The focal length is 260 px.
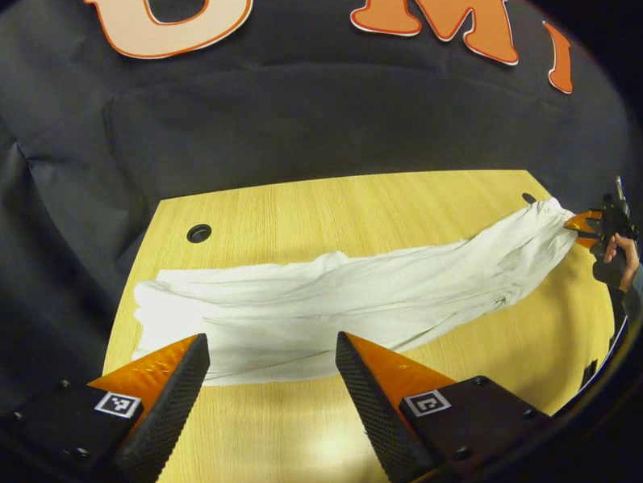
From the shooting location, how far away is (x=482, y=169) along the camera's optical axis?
0.62 metres

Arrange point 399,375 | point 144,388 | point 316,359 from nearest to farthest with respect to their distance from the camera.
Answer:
point 144,388
point 399,375
point 316,359

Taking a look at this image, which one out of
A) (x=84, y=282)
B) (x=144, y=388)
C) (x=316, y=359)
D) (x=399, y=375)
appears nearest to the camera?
(x=144, y=388)

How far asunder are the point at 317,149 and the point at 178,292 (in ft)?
1.31

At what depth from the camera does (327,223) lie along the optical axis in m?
0.50

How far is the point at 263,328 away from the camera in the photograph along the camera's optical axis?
337mm

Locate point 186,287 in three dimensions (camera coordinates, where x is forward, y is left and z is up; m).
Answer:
(0.366, 0.212, -0.086)

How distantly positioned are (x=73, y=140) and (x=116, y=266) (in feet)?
1.19

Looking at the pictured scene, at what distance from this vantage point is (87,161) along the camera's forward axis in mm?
343

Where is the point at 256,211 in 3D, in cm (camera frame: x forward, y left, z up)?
(51.9, 13.4, 7.1)

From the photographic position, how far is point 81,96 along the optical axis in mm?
239

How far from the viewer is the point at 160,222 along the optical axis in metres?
0.50

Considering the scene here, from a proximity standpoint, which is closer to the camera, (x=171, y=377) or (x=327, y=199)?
(x=171, y=377)

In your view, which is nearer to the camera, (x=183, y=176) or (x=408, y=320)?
(x=408, y=320)

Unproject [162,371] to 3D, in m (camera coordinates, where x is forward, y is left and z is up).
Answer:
(0.087, 0.068, -0.069)

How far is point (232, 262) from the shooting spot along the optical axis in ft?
1.42

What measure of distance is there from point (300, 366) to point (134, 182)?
0.54 metres

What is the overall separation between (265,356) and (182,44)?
548 millimetres

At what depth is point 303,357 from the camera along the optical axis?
0.31 m

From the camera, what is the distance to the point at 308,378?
29.7 centimetres

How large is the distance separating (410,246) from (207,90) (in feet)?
1.56

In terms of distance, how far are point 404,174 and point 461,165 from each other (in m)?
0.18
